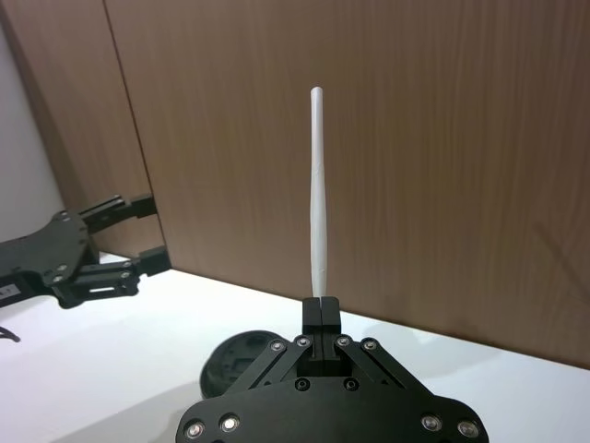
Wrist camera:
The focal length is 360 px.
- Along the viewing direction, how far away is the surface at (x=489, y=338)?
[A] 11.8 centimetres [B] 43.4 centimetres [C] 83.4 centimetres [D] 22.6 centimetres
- [B] 43.4 centimetres
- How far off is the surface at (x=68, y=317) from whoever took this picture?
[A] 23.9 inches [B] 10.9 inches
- [A] 23.9 inches
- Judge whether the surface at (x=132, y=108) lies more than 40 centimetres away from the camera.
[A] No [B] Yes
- [B] Yes
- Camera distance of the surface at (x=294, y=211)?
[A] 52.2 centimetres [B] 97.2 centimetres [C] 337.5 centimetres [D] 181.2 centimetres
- [A] 52.2 centimetres
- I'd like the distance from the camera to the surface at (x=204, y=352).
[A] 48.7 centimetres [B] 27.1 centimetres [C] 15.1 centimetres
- [A] 48.7 centimetres
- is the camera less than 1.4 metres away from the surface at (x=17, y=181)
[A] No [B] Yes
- [B] Yes
